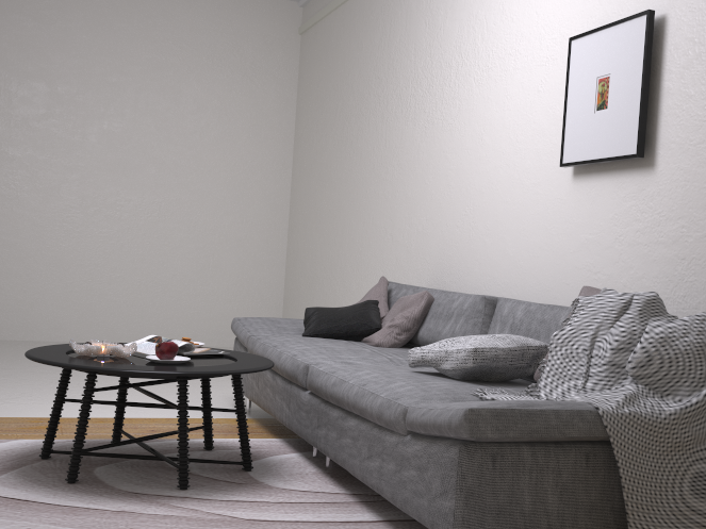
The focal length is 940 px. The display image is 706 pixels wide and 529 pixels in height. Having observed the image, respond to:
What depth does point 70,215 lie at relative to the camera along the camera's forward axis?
8.16 metres

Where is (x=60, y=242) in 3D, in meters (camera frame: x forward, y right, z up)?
(8.14, -2.50, 0.19)

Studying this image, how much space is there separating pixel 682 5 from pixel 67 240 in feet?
19.5

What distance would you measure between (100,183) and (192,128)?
94cm

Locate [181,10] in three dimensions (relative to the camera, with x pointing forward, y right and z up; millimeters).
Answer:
(8426, -1515, 2251)

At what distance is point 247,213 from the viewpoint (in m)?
8.67

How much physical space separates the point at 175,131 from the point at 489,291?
4402mm

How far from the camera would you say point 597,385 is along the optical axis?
2.96 metres

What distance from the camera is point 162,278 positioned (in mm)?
8433

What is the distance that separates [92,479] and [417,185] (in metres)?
3.10

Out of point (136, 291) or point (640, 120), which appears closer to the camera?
point (640, 120)

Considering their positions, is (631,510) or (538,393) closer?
(631,510)

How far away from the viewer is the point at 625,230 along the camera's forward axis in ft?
12.5

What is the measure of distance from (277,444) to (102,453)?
2.79ft

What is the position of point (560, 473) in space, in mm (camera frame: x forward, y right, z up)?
(2647, 588, -591)

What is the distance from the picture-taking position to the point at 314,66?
27.2ft

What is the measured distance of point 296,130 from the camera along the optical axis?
8726 mm

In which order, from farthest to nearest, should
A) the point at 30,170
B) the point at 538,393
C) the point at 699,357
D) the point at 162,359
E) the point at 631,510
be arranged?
the point at 30,170 > the point at 162,359 > the point at 538,393 > the point at 699,357 > the point at 631,510

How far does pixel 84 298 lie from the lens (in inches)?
324

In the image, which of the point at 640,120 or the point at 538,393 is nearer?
the point at 538,393

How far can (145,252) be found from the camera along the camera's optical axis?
8.38 metres

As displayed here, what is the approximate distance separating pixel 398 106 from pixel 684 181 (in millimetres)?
3059

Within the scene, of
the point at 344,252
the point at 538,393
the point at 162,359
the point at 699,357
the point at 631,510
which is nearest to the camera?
the point at 631,510
